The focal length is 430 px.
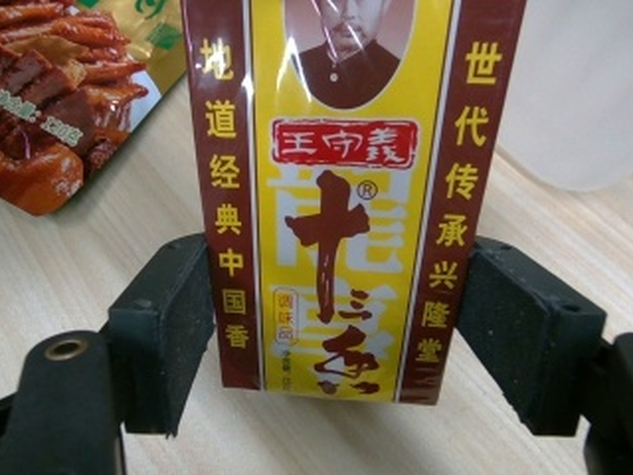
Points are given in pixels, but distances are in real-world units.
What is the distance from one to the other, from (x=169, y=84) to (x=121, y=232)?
69 millimetres

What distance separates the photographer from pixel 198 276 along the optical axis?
81 mm

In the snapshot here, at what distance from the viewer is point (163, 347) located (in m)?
0.065

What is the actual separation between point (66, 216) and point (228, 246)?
116 mm

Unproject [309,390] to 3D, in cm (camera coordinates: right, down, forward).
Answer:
(-0.2, 3.6, 10.1)

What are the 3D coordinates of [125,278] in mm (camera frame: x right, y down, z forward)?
(-72, 15, 158)

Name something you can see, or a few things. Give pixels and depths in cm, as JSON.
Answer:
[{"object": "box", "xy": [337, 189], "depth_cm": 7.9}]

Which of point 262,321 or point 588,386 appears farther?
point 262,321

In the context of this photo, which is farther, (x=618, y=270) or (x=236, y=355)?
(x=618, y=270)

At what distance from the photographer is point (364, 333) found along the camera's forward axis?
9.3 centimetres

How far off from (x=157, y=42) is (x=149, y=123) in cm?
4.2

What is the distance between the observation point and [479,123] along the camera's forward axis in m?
0.073

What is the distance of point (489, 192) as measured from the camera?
0.566 ft

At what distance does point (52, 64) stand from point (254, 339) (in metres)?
0.168

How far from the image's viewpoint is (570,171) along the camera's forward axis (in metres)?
0.154

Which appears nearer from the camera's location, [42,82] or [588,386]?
[588,386]

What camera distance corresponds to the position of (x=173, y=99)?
0.188 m

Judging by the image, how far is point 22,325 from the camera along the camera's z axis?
0.494 feet
